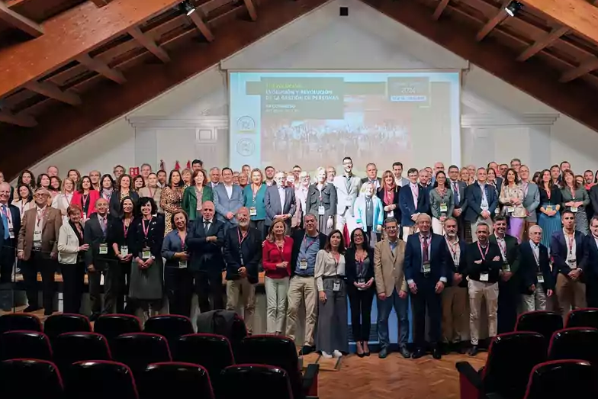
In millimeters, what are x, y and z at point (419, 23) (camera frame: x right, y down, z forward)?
(2163, -3143, 10880)

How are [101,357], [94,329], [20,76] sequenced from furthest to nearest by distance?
1. [20,76]
2. [94,329]
3. [101,357]

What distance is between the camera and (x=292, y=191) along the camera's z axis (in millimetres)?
8458

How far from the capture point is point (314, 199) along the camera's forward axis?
8.51 meters

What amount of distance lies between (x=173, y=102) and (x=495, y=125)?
5757 mm

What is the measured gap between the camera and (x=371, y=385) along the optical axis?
5.12m

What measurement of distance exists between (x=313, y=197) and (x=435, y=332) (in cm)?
306

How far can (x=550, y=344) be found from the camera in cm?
346

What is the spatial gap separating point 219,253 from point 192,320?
85 centimetres

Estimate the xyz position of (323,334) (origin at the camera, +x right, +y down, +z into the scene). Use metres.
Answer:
(0.25, 1.34, 6.09)

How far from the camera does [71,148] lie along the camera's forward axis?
11.0 meters

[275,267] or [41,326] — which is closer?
[41,326]

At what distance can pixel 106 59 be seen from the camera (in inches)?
383

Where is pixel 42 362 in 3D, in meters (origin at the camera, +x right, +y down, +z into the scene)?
(-1.19, 0.76, 2.94)

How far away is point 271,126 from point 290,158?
65 centimetres

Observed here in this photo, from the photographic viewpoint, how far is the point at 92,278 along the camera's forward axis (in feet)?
22.0

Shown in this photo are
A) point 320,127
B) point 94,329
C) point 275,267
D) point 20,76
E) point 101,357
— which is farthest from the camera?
point 320,127

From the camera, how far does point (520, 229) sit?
8.01 metres

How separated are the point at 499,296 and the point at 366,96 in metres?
5.51

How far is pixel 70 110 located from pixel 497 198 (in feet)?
23.9

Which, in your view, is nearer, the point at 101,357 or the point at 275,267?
the point at 101,357

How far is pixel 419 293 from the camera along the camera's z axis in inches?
237
